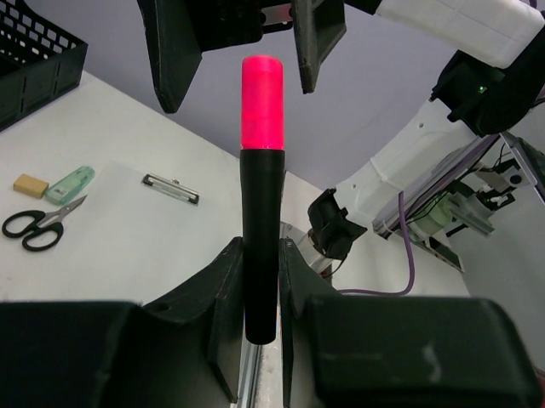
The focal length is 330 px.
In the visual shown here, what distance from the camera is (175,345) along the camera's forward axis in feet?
0.162

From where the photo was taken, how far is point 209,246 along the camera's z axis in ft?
1.745

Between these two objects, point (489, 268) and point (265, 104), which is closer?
point (265, 104)

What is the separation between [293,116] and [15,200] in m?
0.527

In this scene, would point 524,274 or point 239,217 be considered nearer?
point 239,217

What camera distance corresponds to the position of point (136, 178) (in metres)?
0.549

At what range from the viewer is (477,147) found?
67.6 cm

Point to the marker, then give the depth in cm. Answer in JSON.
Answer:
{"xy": [260, 213], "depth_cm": 12.2}

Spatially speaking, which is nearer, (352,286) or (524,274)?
(352,286)

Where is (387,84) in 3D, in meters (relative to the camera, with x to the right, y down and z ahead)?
(0.234, -0.256, 0.684)

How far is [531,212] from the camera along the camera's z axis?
1.714 meters

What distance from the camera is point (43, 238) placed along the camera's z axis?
397mm

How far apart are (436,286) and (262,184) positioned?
0.861 metres

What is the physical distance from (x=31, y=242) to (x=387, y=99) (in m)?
0.671

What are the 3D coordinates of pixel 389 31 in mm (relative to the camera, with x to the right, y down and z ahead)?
(218, -336, 627)

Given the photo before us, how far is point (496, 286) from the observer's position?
1664 mm

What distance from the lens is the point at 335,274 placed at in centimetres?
65.4

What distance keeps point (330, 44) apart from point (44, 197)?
1.410ft
